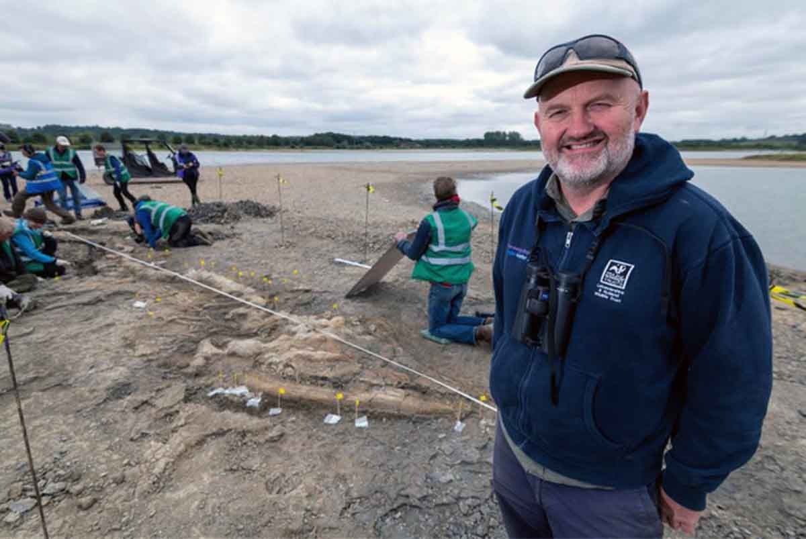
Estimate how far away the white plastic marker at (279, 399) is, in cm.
358.2
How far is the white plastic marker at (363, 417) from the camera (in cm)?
343.4
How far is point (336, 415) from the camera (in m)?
3.494
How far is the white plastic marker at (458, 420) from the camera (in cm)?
341.2
